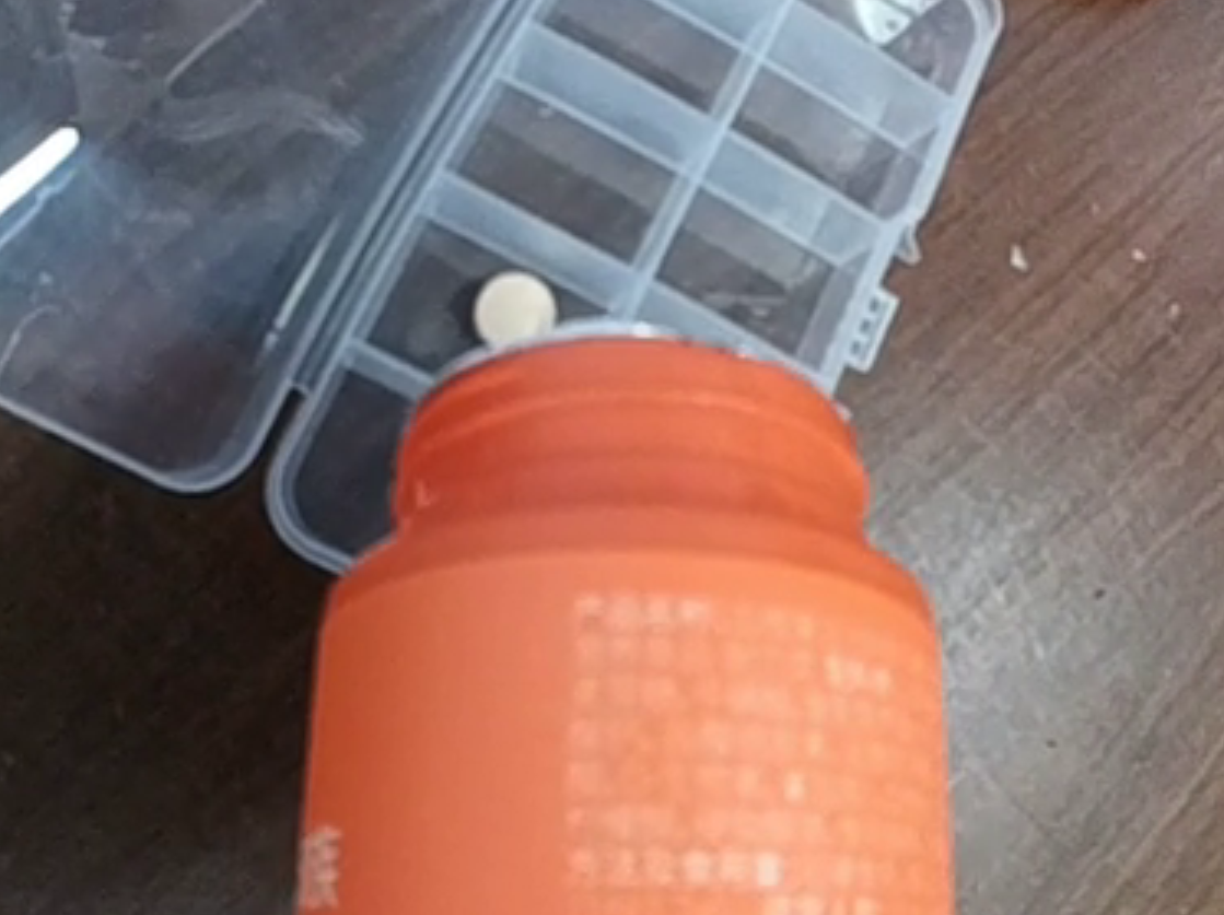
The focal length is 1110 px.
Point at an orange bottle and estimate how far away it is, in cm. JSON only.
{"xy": [628, 864], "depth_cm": 6.4}
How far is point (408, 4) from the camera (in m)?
0.153
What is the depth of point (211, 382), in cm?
14.8
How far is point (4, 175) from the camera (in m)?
0.140
